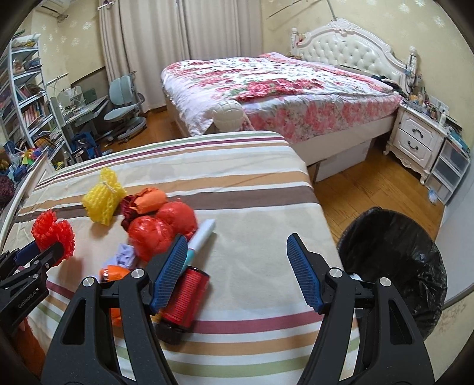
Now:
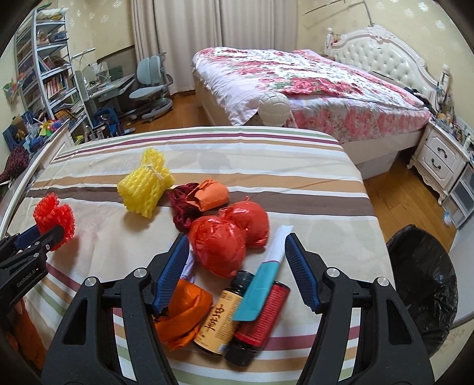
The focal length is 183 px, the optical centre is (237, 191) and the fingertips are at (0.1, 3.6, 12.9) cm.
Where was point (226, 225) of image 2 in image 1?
[152, 222]
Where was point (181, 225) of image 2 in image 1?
[127, 227]
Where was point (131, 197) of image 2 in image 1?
[91, 209]
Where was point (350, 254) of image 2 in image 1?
[281, 242]
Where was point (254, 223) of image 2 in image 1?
[178, 219]
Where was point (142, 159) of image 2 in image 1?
[100, 177]
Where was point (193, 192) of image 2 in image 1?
[134, 199]
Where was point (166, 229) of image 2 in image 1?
[121, 233]
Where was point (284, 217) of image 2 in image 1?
[214, 213]
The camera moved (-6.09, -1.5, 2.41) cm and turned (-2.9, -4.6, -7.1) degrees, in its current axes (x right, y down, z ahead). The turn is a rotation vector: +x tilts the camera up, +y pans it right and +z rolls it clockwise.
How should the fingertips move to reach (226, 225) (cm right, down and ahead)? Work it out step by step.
Match in image 1: (152, 222)
Lens distortion: too large to triangulate
Depth ≈ 13.8 cm
Right of the camera = (x − centre x) × depth / focal length = (226 − 237) × 13.8 / 183 = -0.8 cm
Down from the camera = (y − centre y) × depth / focal length = (225 − 191) × 13.8 / 183 = 2.6 cm
From the fingertips = (right, down, depth) − fingertips = (-0.8, 2.6, 13.8) − (0.1, 3.6, 12.9) = (-0.9, -1.0, 0.9) cm
Between the fingers? maybe
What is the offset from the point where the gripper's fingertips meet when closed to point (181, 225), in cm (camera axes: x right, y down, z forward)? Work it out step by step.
Match in image 1: (127, 227)
Lens distortion: too large to triangulate
Depth ≈ 16.7 cm
Right of the camera ≈ -5.4 cm
Down from the camera ≈ 3.2 cm
From the fingertips = (right, down, depth) − fingertips = (-5.4, 3.2, 16.7) − (0.1, 3.6, 12.9) = (-5.5, -0.4, 3.8) cm
Between the fingers? no
